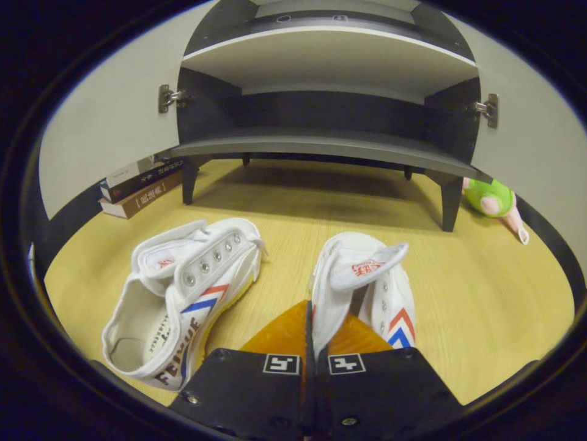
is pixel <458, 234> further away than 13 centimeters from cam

yes

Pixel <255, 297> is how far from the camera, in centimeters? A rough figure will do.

approximately 17 centimeters

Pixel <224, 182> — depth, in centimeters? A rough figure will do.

approximately 41 centimeters

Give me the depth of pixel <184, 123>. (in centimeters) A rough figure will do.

approximately 26 centimeters

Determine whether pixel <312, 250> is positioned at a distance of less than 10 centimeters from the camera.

no

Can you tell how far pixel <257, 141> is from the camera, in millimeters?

approximately 214 millimeters

